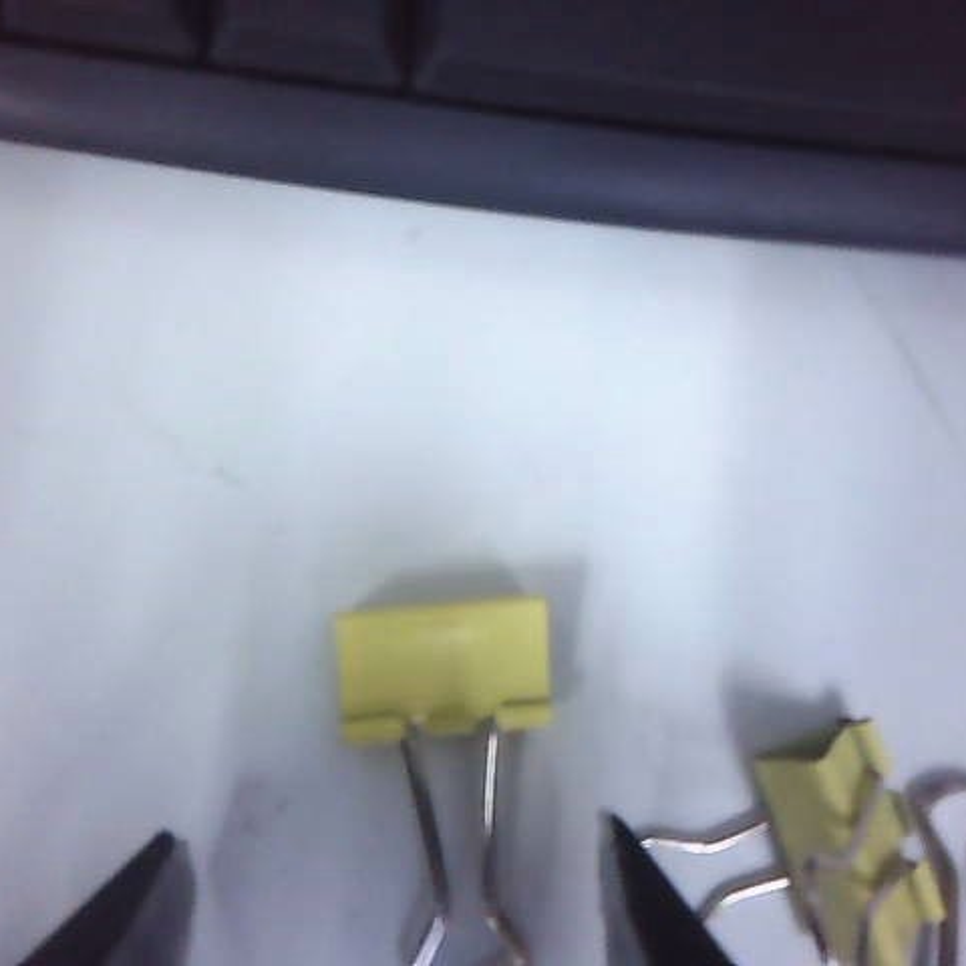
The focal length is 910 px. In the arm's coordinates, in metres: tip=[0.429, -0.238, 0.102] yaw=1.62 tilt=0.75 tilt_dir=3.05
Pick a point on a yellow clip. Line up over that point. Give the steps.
Yellow clip: pixel (443, 669)
Where the gripper would land: (388, 833)
Error right in the picture ≈ 0.006 m
Error up in the picture ≈ 0.018 m
Picture right, in the arm's axes = (cos(yaw), sin(yaw)) = (cos(1.62), sin(1.62)) = (-0.049, 0.999)
Picture up, in the arm's axes = (-sin(yaw), cos(yaw)) = (-0.999, -0.049)
Move = error right × picture right + error up × picture up = 0.006 × (-0.049, 0.999) + 0.018 × (-0.999, -0.049) = (-0.018, 0.005) m
New position = tip + move = (0.429, -0.238) + (-0.018, 0.005) = (0.411, -0.233) m
Distance to move = √((-0.018)² + 0.005²) = 0.019 m
Lined up before the move (within 0.02 m)? 0.019 < 0.02, so yes
